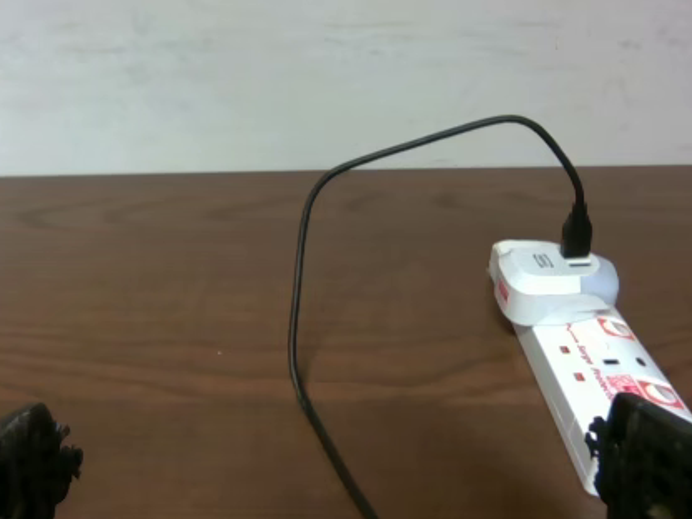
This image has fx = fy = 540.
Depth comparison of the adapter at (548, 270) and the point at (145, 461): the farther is the adapter at (548, 270).
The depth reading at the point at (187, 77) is 561 millimeters.
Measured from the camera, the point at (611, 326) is 334 millimeters away.
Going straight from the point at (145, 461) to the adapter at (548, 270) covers 256 millimeters.
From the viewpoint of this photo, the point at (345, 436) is 297 millimeters away.
